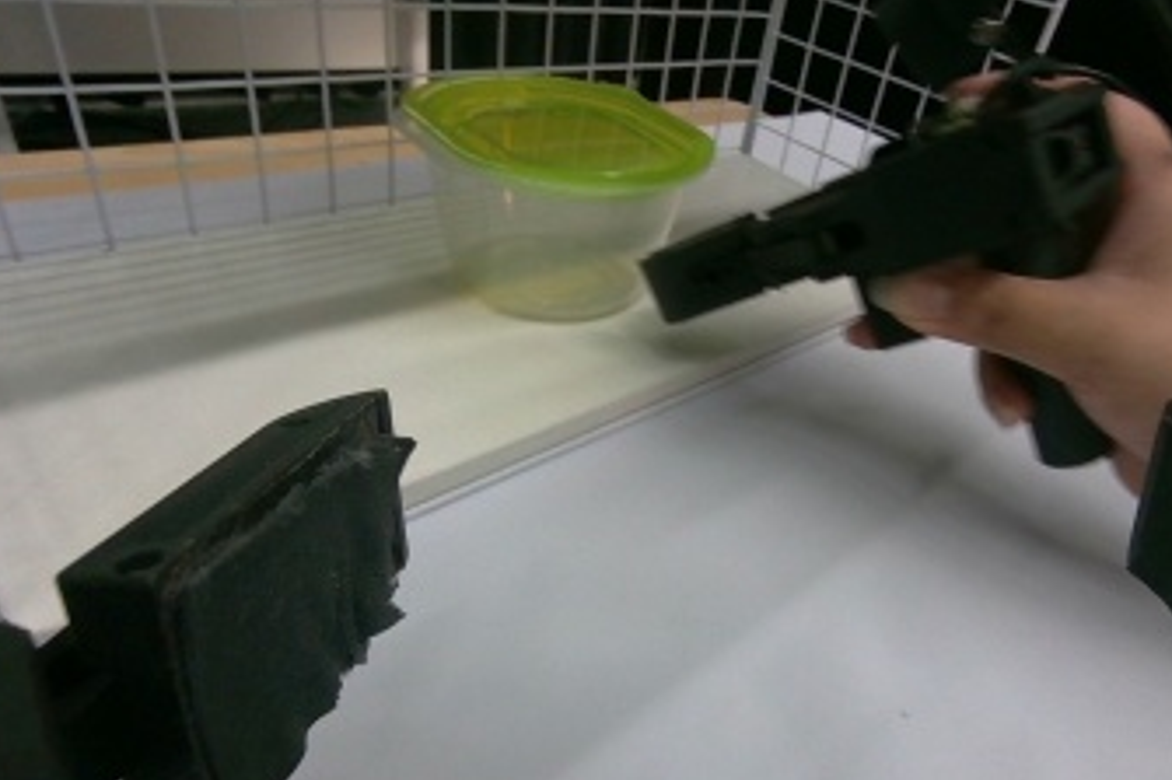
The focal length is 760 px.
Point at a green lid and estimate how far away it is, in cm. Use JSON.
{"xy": [554, 176], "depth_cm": 23.3}
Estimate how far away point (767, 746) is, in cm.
18.0
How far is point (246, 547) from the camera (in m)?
0.062
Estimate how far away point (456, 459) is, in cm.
21.6
